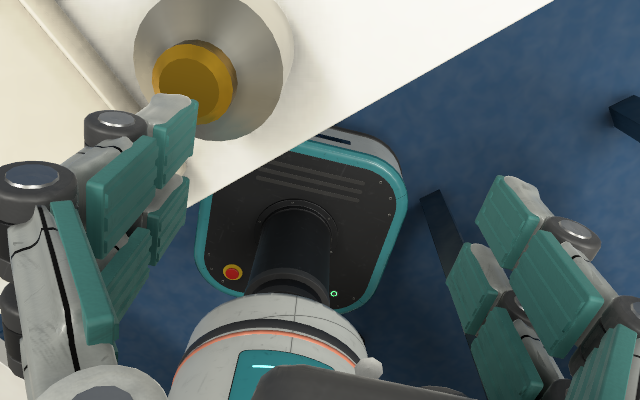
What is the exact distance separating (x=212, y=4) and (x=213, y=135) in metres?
0.075

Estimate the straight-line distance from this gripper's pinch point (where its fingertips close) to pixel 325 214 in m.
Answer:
0.870

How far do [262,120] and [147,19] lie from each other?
8.3 cm

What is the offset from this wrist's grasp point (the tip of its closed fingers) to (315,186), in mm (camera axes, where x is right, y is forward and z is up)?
(-14, 843, 34)

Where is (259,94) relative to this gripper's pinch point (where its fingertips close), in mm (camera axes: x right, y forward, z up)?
(-39, 110, 65)

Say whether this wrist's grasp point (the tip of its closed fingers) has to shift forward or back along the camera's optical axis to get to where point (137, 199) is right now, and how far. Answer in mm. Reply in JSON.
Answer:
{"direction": "back", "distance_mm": 40}

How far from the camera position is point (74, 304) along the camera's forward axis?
0.063 metres

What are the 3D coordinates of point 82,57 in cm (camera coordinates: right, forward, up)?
(-16.7, 31.6, 10.0)

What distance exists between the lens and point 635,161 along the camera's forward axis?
1.154 meters

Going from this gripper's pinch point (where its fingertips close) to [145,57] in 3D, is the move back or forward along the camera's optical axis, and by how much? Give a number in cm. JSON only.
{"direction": "forward", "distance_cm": 10.3}

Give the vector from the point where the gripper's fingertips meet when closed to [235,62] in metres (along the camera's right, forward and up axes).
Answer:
(-0.050, 0.092, 0.078)

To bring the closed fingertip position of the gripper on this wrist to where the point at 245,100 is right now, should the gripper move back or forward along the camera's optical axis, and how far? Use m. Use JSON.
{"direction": "forward", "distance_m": 0.106}

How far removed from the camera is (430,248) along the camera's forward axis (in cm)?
130.3

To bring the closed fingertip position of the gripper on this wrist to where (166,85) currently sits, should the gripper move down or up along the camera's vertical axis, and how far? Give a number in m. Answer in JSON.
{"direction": "up", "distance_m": 0.062}

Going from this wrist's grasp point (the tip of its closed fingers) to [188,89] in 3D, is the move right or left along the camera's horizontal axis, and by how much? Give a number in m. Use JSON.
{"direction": "left", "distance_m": 0.071}

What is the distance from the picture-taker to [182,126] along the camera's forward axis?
13.0 centimetres

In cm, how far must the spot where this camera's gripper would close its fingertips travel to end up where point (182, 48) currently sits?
13.1

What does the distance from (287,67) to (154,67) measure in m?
0.089

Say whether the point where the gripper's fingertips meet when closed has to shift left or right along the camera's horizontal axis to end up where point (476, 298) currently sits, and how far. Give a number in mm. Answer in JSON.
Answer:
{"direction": "right", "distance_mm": 46}

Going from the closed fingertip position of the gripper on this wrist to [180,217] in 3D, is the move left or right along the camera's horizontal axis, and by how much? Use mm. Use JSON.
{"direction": "left", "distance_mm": 53}
